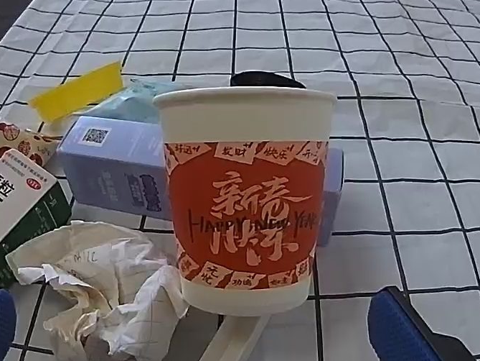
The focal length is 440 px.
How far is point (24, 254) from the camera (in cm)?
20.5
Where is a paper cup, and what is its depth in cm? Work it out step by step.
Position in the image: (246, 152)
Endpoints: (244, 87), (244, 315)
Size in the image = 315 − 87 = 228 px
Real size ≈ 8.0 cm
Depth = focal length × real size ÷ size in the image = 440 × 8.0 ÷ 228 = 15.4 cm
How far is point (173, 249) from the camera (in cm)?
23.3
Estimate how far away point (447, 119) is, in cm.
28.6
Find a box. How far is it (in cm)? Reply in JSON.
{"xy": [14, 200], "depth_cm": 22.0}
